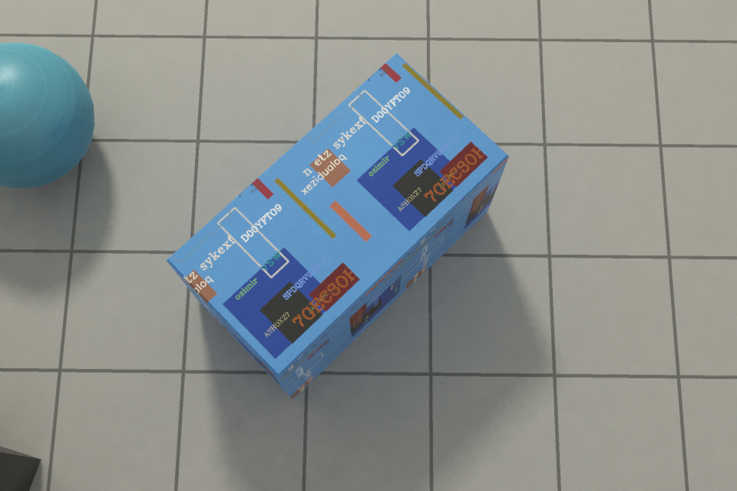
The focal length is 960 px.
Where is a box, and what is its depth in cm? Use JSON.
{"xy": [342, 224], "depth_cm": 38.5}
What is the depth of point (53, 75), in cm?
42.4
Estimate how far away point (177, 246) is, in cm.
46.1
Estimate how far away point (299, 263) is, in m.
0.381
